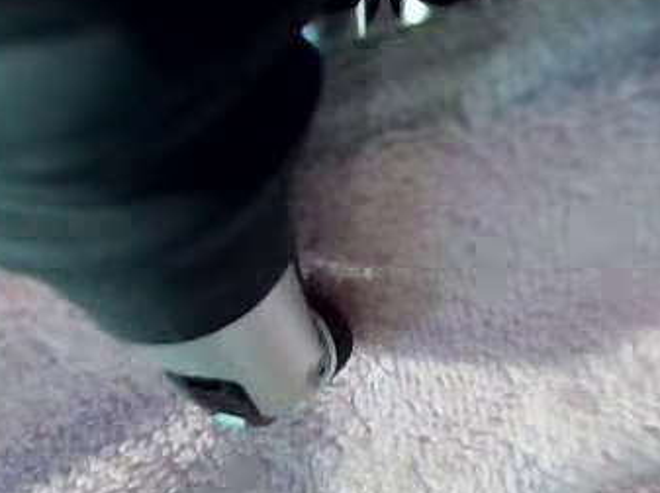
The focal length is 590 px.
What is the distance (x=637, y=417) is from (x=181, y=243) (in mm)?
86

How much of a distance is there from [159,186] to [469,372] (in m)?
0.07

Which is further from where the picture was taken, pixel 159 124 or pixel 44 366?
pixel 44 366

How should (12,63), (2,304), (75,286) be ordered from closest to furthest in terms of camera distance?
(12,63) < (75,286) < (2,304)

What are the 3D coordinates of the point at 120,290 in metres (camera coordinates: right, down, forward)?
(-0.023, 0.005, 0.068)

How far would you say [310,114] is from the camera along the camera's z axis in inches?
2.48

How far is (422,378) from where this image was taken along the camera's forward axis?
0.346 feet

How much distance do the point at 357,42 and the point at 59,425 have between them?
0.277 feet

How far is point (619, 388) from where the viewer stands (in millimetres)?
102

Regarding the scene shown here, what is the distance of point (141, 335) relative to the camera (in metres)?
0.07

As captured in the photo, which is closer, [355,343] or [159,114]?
[159,114]

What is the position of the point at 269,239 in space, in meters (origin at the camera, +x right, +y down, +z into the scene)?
(-0.007, -0.001, 0.070)

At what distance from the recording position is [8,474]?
0.11 meters

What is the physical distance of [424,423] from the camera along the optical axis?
0.10 m

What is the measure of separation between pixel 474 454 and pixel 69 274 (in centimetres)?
7.5

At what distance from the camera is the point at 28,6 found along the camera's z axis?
0.134 feet

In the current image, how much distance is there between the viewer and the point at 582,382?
4.02 inches

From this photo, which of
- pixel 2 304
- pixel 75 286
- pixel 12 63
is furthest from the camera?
pixel 2 304

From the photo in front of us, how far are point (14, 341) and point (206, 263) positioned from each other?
0.06m

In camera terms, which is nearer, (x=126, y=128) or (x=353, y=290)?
(x=126, y=128)

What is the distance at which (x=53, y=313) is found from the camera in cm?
10.6

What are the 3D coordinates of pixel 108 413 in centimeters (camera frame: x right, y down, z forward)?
(-3.9, 3.0, 10.7)
